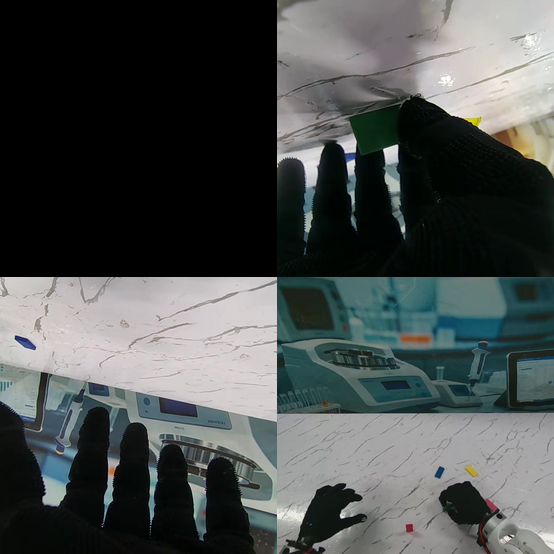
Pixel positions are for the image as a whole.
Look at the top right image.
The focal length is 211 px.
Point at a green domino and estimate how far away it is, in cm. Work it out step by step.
Position in the image: (375, 129)
Endpoints: (374, 110), (386, 148)
Span in pixels = √((386 − 374)² + (148 − 110)²) = 40 px
Real span ≈ 1.7 cm
Distance from the camera = focal length × real span ÷ span in pixels = 211 × 1.7 ÷ 40 = 9.0 cm
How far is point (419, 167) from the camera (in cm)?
10.5
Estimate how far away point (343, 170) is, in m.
0.111
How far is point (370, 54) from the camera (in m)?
0.062
